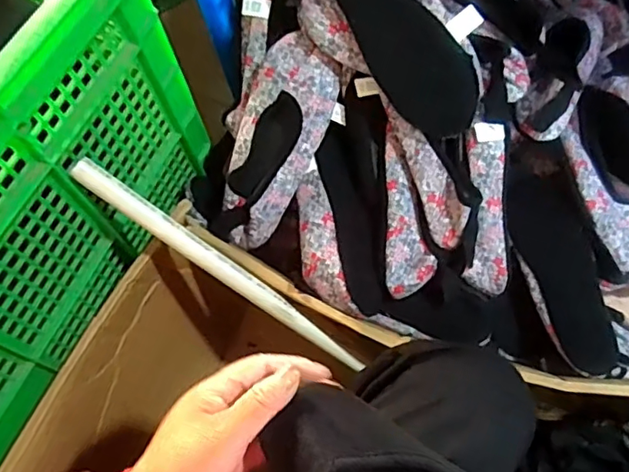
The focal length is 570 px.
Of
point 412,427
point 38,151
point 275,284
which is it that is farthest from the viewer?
point 275,284

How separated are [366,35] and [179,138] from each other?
26.8 centimetres

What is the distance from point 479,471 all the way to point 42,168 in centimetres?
47.0

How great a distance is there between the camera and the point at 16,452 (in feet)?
1.91

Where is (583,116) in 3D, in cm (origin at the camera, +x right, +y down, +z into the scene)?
(35.2, -15.4, 73.1)

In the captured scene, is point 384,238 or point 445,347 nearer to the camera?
point 445,347

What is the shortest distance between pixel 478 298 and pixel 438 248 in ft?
0.28

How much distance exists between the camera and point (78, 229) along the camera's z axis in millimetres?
633

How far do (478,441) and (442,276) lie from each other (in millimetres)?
240

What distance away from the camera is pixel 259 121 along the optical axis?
684 mm

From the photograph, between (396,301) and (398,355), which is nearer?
(398,355)

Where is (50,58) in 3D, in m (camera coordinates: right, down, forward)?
(-0.220, -0.148, 0.524)

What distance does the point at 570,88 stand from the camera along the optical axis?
655mm

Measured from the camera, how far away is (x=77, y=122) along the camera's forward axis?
1.906 feet

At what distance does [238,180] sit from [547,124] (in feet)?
1.21

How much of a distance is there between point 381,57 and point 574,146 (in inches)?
10.72

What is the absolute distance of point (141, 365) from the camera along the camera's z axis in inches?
28.27

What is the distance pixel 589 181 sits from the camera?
0.68 m

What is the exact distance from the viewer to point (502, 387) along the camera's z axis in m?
0.47

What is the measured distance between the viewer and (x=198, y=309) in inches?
31.04

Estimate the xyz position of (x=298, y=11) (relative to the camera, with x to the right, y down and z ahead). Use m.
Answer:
(-0.013, -0.245, 0.657)

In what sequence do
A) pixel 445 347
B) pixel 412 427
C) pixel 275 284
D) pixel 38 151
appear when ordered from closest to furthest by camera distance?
pixel 412 427 → pixel 445 347 → pixel 38 151 → pixel 275 284

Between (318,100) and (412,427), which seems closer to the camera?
(412,427)
